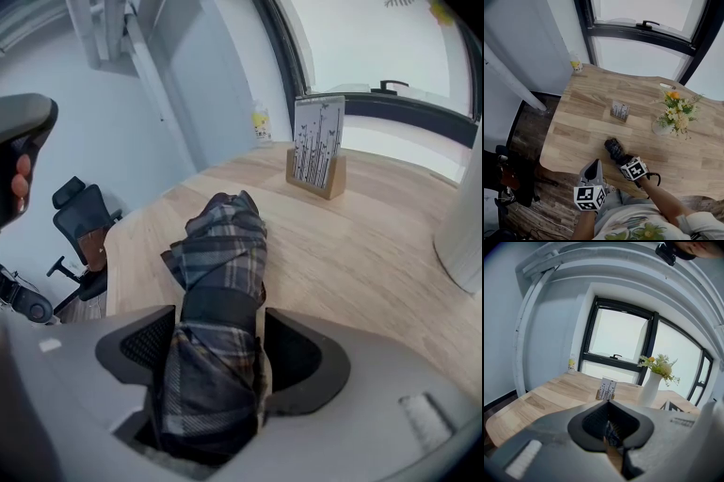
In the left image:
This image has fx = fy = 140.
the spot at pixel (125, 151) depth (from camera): 920 millimetres
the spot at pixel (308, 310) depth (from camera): 105 millimetres
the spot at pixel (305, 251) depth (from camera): 146 millimetres
